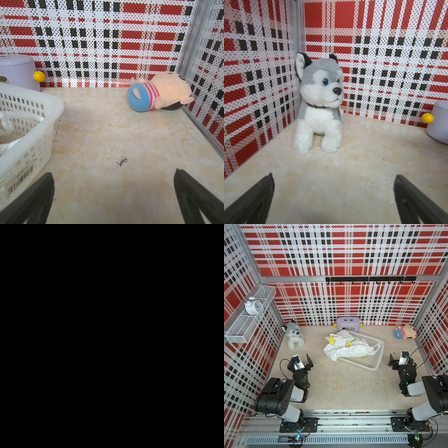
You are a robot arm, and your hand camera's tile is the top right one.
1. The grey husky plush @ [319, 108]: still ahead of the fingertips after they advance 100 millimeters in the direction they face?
yes
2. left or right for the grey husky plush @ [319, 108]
left
